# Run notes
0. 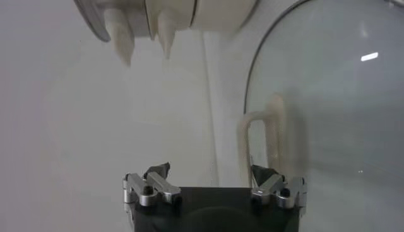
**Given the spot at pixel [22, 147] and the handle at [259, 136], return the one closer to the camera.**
the handle at [259, 136]

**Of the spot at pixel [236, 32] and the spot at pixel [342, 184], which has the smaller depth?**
the spot at pixel [342, 184]

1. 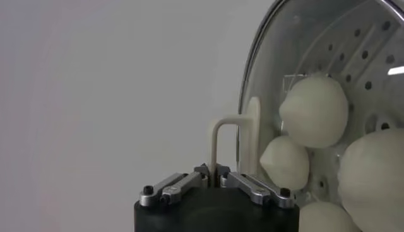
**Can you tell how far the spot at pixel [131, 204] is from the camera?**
approx. 50.3 cm

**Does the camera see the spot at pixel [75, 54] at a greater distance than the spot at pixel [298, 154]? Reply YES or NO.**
YES

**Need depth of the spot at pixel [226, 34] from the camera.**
approx. 47.2 cm

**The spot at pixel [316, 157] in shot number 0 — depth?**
approx. 21.2 cm

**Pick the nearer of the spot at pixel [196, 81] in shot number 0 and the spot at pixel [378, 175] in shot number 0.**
the spot at pixel [378, 175] in shot number 0

